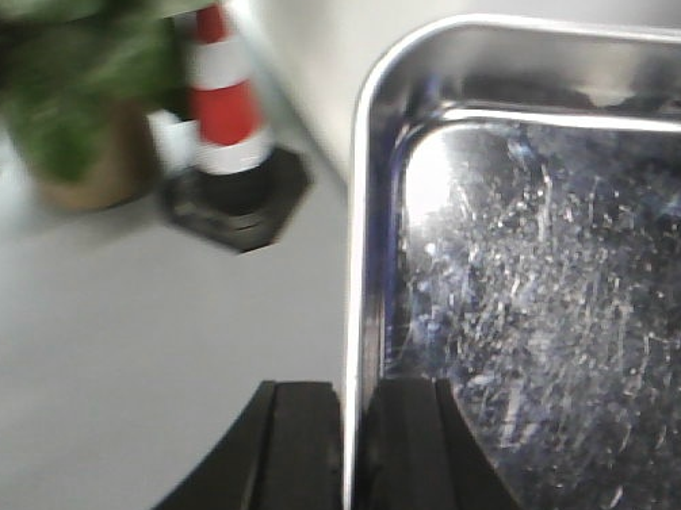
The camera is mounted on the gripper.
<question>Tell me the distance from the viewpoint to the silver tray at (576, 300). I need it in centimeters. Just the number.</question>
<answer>21.0</answer>
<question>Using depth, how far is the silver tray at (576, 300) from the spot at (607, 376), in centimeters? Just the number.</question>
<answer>2.4</answer>
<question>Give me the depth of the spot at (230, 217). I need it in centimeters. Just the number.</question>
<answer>139.4</answer>
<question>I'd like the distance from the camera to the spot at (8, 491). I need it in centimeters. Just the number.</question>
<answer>110.5</answer>
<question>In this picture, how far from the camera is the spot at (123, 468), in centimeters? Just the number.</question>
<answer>113.1</answer>
